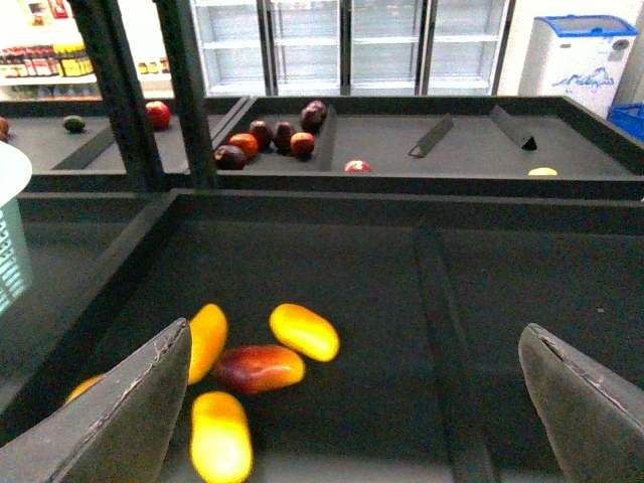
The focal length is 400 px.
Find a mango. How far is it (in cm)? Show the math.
Pixel: (298, 327)
Edge pixels: (271, 314), (338, 348)
Size in pixels = sqrt((338 - 271)^2 + (348 - 314)^2) = 75 px
True size: about 11.1 cm
Depth = focal length * true size / size in pixels = 400 * 11.1 / 75 = 59.2 cm
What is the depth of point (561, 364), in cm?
8.4
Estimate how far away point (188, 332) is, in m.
0.096
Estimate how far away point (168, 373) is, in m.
0.084
